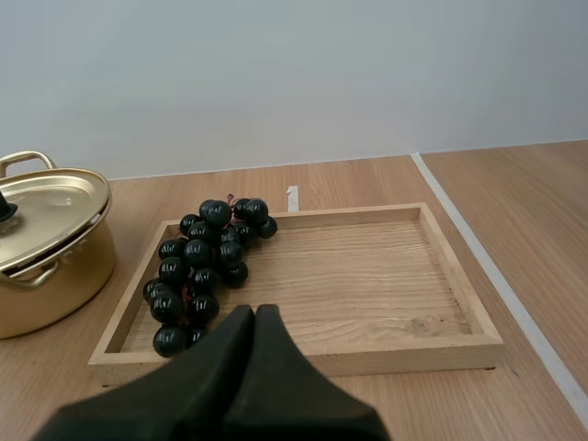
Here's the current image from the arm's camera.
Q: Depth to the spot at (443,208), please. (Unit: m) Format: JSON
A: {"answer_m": 0.372}
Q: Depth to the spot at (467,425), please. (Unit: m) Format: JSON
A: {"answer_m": 0.200}
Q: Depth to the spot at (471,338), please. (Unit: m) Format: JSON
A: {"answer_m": 0.218}
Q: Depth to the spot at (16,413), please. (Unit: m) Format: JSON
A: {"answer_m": 0.231}
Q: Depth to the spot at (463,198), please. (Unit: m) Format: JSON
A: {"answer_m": 0.382}
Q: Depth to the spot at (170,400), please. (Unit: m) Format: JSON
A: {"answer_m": 0.056}
